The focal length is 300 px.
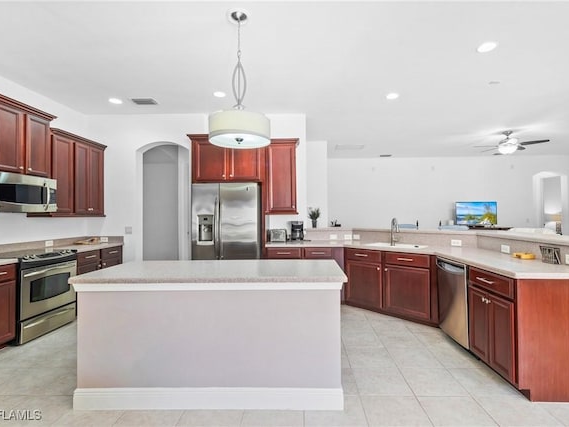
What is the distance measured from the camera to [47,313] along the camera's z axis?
337 centimetres

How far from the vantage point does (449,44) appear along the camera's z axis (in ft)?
8.98

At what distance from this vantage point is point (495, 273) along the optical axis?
2301mm

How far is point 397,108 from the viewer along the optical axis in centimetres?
442

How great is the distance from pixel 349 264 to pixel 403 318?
0.96 metres

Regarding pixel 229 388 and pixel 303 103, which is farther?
pixel 303 103

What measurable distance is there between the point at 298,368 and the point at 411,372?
1.05 metres

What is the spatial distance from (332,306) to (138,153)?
4.00m

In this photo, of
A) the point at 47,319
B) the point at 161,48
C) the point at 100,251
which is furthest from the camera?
the point at 100,251

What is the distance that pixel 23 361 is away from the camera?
275cm

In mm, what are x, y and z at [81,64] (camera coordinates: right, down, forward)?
(-2054, -1510, 3142)

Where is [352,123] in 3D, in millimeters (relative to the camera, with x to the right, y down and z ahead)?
(1159, -1526, 5140)

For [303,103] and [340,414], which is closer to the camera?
[340,414]

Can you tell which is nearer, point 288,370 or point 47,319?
point 288,370

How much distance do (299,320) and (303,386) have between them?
44 centimetres

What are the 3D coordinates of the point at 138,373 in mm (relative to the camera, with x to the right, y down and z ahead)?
(-976, 1072, 2067)

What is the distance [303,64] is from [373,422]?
3.08m

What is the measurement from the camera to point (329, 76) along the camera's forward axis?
337 centimetres

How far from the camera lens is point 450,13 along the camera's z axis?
232 cm

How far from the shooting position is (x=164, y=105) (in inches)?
167

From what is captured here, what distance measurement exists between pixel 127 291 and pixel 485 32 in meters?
3.48

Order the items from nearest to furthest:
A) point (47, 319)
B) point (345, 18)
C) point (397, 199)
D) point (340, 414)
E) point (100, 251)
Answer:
point (340, 414)
point (345, 18)
point (47, 319)
point (100, 251)
point (397, 199)

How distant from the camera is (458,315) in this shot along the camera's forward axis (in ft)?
9.37
